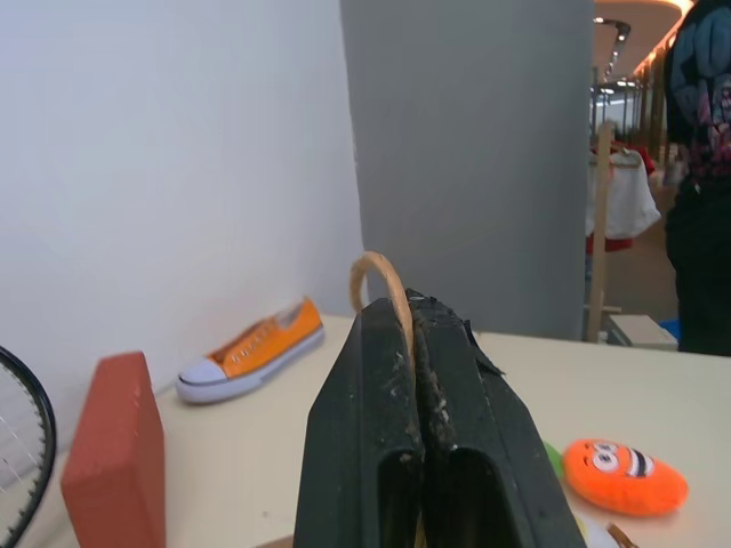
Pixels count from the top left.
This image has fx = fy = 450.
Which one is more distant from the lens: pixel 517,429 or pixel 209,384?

pixel 209,384

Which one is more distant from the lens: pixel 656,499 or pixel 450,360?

pixel 656,499

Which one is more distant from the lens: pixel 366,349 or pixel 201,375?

pixel 201,375

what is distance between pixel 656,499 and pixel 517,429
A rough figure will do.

389 millimeters

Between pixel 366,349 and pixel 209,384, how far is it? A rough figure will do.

571 millimeters

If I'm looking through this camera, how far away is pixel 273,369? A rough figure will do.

645 millimeters

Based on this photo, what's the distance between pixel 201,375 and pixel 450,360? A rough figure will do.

587 millimeters

